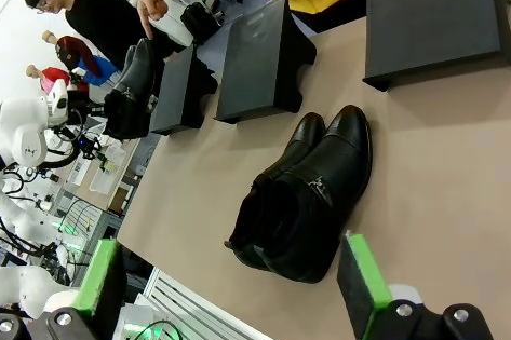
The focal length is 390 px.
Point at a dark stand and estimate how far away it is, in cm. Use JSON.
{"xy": [188, 82], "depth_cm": 109.5}
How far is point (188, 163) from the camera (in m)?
1.05
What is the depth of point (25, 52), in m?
4.56
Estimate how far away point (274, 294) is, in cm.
56.3
